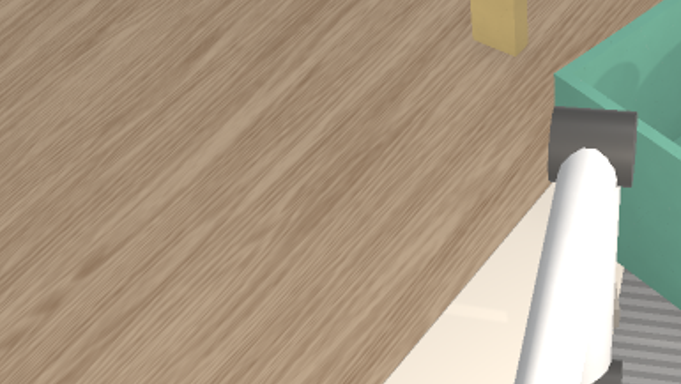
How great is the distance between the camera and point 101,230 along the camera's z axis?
295.8 centimetres

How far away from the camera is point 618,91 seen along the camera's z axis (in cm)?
158.3

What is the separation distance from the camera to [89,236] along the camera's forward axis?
2.952 m

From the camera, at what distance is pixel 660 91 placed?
5.384 ft

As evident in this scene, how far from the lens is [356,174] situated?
2.981 meters

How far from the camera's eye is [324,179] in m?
2.982

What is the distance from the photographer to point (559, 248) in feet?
3.840
